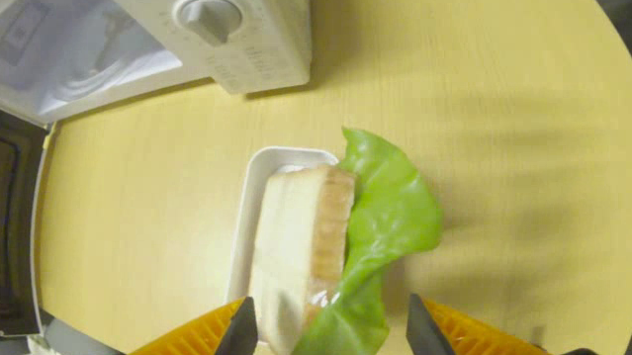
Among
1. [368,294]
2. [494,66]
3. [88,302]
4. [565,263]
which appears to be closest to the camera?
[368,294]

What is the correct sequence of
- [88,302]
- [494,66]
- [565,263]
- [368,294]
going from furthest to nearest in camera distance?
[88,302]
[494,66]
[565,263]
[368,294]

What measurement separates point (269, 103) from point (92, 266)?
311mm

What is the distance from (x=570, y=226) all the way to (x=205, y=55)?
343mm

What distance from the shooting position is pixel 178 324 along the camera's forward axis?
26.7 centimetres

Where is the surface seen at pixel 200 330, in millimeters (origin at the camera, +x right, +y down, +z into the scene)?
(-49, 72, 112)

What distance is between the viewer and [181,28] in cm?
17.4

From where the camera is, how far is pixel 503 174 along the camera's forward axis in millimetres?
235

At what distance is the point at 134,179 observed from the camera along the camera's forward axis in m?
0.317

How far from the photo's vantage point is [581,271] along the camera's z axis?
196mm

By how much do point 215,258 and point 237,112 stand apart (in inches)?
6.37

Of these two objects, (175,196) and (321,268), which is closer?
(321,268)

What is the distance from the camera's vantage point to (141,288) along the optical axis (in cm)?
28.5

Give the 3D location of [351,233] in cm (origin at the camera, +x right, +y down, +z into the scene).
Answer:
(1.6, 2.9, 14.3)

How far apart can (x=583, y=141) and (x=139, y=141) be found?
47.0cm

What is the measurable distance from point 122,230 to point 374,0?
0.408 metres

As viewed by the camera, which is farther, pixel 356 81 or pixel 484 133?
pixel 356 81

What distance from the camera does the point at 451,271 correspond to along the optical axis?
0.750 ft

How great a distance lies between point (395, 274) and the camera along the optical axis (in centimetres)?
23.9

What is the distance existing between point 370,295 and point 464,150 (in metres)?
0.173

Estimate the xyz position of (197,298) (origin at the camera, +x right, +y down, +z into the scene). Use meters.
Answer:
(-0.114, 0.131, 0.269)

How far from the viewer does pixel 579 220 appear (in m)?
0.207

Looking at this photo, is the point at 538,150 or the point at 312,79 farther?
the point at 312,79
